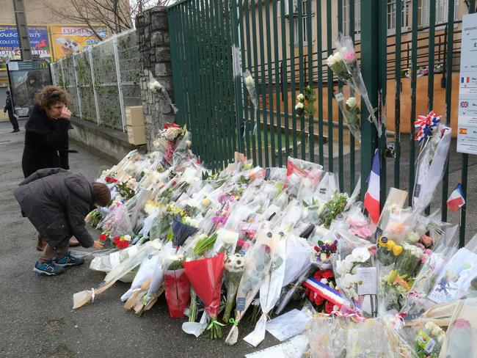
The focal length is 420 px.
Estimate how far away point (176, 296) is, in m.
3.09
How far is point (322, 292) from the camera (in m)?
2.95
